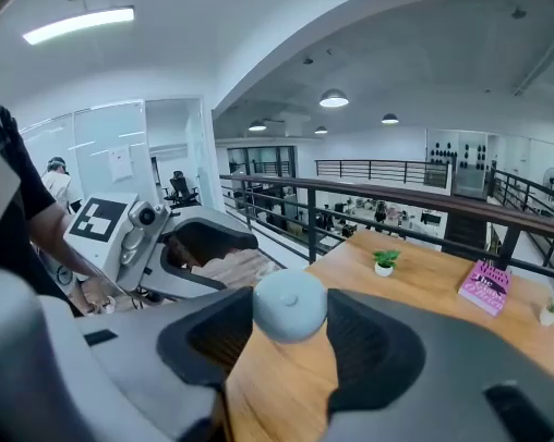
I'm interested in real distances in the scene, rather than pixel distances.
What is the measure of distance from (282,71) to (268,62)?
271.1 cm

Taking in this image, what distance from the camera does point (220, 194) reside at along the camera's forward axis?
2.795 meters

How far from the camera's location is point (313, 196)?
1.267 metres

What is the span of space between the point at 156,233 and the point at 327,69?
4.648 metres

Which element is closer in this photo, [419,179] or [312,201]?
[312,201]

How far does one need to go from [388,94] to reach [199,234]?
6.628 m

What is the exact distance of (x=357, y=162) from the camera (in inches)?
237.14

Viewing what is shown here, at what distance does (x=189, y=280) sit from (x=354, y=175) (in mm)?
7279

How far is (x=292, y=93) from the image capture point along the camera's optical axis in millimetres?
4217

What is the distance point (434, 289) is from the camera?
15.32 inches

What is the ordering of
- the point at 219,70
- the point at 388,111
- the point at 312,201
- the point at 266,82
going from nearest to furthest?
the point at 312,201
the point at 219,70
the point at 266,82
the point at 388,111

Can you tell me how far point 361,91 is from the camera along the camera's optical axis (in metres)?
3.864

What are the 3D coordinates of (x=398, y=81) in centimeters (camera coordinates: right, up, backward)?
(324.7, 378.8, -284.6)

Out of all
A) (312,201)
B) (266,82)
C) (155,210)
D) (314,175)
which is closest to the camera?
(155,210)

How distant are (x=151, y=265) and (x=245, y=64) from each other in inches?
82.35

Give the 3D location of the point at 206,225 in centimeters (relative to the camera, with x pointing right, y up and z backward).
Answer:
(-8.0, -0.6, -18.3)

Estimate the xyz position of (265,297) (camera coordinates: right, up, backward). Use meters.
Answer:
(-0.008, -0.048, -0.100)

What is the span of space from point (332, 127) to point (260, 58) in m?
5.930

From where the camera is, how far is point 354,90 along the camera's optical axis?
3863 millimetres

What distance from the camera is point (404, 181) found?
16.098 feet

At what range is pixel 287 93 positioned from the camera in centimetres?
421.9

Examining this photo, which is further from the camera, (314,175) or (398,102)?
(314,175)

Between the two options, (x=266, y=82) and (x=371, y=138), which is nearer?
(x=266, y=82)
